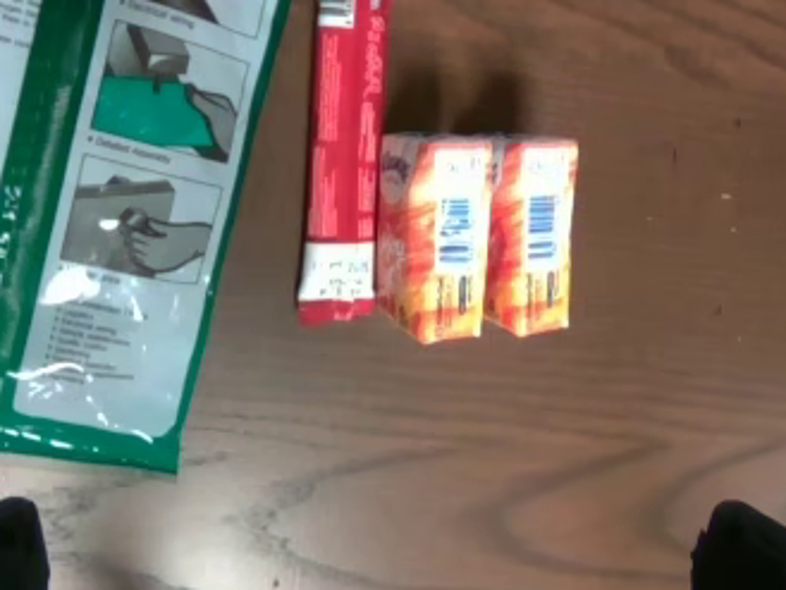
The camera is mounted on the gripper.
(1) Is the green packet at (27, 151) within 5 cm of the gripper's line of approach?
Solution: no
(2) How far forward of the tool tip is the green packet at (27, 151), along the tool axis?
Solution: approximately 18 cm
